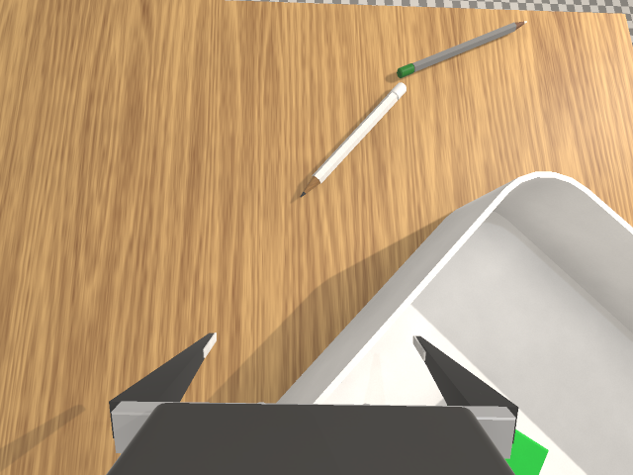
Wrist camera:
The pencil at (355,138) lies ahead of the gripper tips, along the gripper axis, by 0.10 m.
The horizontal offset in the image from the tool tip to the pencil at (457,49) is 0.12 m right.
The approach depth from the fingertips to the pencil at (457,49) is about 0.13 m.
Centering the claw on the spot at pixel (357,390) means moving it 0.03 m right and 0.06 m down.
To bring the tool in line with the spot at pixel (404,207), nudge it right.
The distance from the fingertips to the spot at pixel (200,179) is 0.15 m.
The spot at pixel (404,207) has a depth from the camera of 0.24 m.
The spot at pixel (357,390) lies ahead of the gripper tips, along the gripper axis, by 0.04 m.
